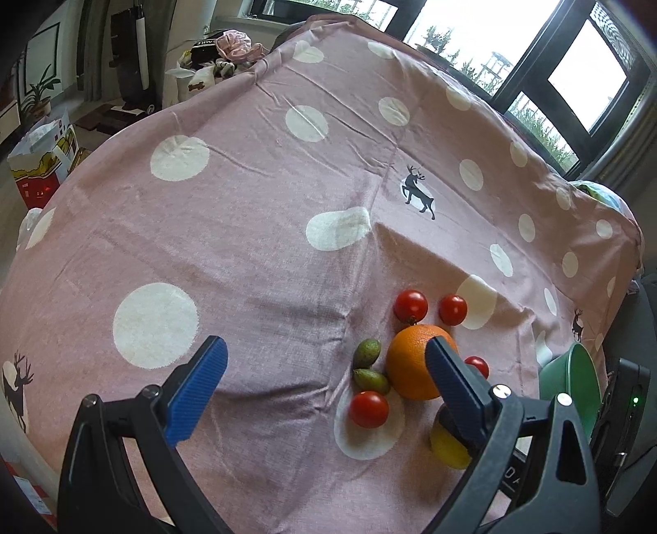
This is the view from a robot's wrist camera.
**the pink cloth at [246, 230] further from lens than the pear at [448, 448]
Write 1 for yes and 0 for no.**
1

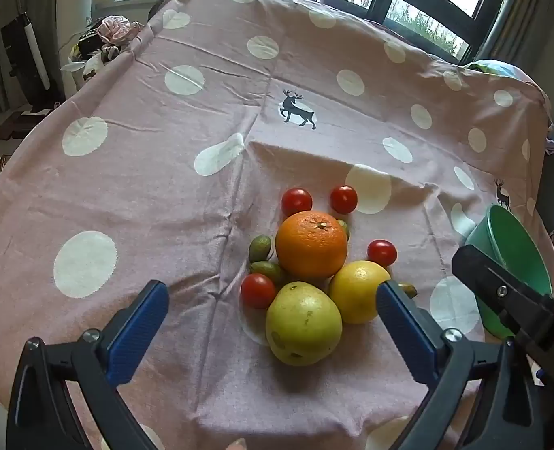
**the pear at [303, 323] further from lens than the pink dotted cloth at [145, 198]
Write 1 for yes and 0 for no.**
0

